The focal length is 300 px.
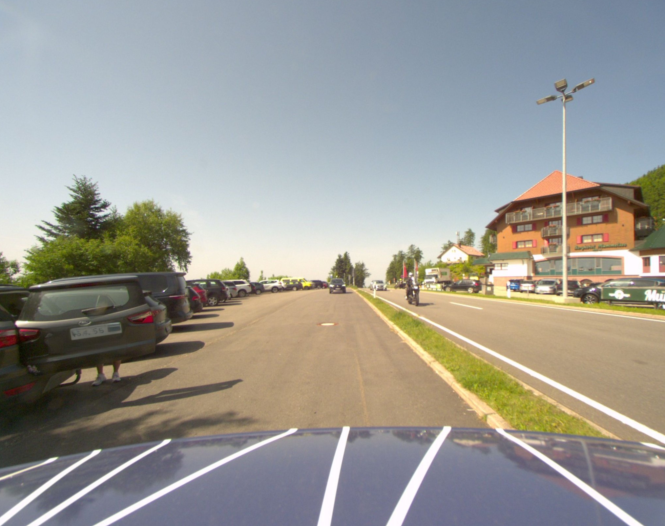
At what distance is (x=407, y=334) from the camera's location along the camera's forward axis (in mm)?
7701

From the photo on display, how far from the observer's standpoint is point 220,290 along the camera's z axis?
18.7m

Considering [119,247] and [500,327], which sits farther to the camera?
[119,247]

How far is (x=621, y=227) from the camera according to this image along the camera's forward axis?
4120 centimetres

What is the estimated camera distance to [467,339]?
24.3 feet

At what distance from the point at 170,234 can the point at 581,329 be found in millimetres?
28896

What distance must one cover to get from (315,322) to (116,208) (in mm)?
24827

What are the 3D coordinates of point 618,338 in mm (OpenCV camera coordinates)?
(7052, 1864, 6907)

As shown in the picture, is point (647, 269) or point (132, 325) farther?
point (647, 269)

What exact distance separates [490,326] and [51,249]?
975 inches

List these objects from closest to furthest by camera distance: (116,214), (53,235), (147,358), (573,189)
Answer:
(147,358) < (53,235) < (116,214) < (573,189)

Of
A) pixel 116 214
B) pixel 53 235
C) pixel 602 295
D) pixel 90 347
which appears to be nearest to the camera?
pixel 90 347

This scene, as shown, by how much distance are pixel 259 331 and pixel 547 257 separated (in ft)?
177

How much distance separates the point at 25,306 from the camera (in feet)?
11.8

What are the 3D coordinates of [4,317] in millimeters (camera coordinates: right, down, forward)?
(-4279, 734, 4101)

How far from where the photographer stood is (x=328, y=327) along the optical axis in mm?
10179

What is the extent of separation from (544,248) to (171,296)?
55.7m

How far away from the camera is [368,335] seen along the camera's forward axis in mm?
8375

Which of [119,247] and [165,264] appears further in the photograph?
[165,264]

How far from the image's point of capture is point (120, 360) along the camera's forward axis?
3689 millimetres

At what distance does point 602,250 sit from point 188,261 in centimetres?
5523

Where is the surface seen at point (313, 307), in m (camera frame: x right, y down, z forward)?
(-1.05, 2.57, 17.08)

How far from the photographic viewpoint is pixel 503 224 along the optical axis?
53.5 metres
